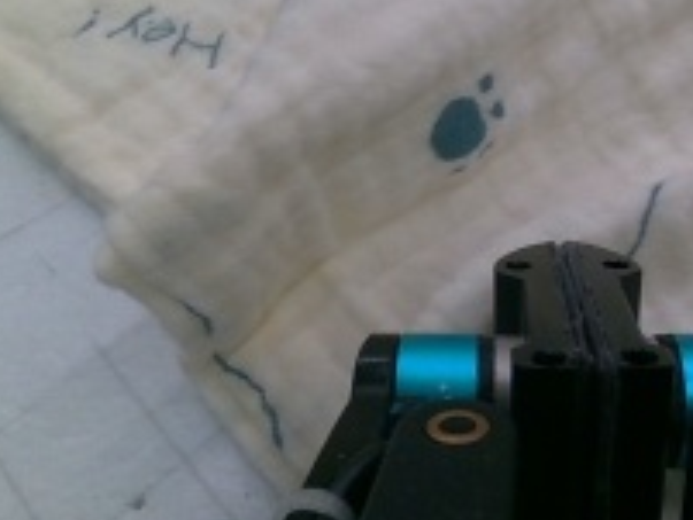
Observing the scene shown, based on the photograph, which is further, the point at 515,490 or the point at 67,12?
the point at 67,12

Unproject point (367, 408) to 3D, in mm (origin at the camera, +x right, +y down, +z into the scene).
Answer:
(3, 16, 82)

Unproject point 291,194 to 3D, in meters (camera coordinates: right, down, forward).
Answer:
(-0.007, -0.009, 0.105)

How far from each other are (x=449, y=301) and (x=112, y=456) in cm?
5.6

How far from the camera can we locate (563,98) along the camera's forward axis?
0.440 feet

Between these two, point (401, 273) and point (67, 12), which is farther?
point (67, 12)

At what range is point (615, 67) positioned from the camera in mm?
138

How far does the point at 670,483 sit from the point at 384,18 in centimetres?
8.3

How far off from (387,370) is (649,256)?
0.171ft

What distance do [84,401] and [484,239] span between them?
67mm

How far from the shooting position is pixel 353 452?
76mm

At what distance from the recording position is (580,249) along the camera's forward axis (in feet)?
0.32

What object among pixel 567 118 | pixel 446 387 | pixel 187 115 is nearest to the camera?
pixel 446 387

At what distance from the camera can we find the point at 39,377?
12.9cm

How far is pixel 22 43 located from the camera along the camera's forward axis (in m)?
0.18

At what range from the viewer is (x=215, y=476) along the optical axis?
0.11m

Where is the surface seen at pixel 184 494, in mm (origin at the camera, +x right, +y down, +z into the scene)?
(-23, 34, 113)

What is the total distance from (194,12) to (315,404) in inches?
4.34

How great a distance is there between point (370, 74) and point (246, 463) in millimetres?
59

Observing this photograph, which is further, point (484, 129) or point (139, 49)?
point (139, 49)

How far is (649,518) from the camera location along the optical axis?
75 millimetres

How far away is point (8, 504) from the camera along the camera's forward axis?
118mm

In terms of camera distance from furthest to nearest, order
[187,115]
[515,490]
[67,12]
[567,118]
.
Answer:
[67,12], [187,115], [567,118], [515,490]
